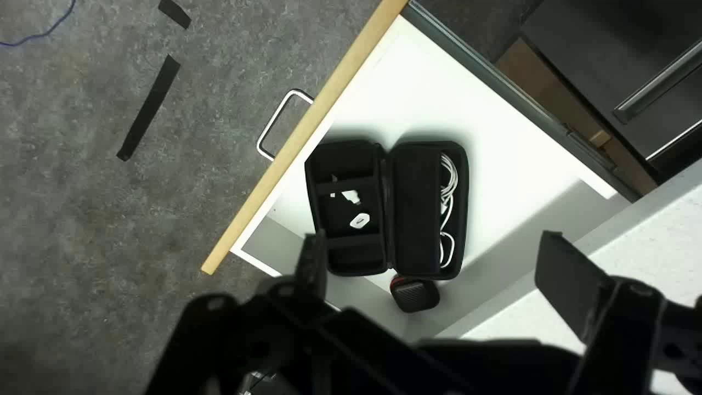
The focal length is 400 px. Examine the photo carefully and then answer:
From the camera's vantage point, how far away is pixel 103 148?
4.918 ft

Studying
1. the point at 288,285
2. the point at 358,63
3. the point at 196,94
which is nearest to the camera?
the point at 288,285

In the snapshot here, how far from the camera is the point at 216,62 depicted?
1256mm

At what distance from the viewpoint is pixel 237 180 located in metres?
1.482

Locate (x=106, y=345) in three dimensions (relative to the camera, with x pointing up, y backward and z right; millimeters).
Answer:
(-787, -2158, -1317)

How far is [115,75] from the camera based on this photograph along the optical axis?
1.334 meters

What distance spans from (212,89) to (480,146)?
1031 mm

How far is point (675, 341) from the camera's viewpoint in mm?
111

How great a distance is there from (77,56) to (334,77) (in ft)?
4.329

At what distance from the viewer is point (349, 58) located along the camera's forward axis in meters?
0.387

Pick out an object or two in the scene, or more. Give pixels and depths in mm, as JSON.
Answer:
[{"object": "rectangular black fabric-look case", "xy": [398, 212], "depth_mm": 580}]

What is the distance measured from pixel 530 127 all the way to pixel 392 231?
250 millimetres

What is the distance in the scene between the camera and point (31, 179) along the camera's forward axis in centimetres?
162.4

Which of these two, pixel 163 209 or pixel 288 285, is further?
pixel 163 209

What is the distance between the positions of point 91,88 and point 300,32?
773 mm

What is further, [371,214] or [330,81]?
[371,214]

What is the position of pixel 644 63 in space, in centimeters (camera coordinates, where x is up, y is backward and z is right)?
(19.1, -57.0, 41.2)

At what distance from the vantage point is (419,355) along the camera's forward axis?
0.083 m
